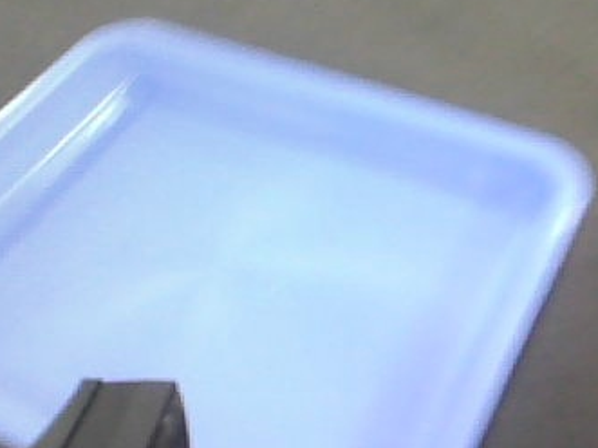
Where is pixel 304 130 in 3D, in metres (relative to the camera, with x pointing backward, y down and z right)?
(-0.533, -0.055, 0.003)

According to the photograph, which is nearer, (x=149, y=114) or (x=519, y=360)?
(x=519, y=360)

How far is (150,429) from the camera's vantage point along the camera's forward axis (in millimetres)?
106

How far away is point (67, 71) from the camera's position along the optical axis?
566 millimetres

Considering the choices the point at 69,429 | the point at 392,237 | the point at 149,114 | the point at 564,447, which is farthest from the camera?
the point at 149,114

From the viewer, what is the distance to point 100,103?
0.579 m

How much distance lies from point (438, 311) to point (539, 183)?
0.089 meters

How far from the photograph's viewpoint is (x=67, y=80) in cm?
56.3

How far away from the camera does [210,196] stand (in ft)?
1.718

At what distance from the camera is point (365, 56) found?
578 millimetres

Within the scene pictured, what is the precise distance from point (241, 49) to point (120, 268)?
186mm

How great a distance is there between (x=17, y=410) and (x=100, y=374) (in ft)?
0.129

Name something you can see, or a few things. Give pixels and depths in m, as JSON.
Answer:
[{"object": "tray", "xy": [239, 291], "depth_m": 0.473}]

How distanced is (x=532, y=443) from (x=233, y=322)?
0.160 m

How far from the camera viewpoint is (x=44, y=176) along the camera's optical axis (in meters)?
0.546

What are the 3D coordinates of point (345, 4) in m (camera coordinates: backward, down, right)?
(-0.625, -0.155, 0.033)

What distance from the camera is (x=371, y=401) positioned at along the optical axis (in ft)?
1.355
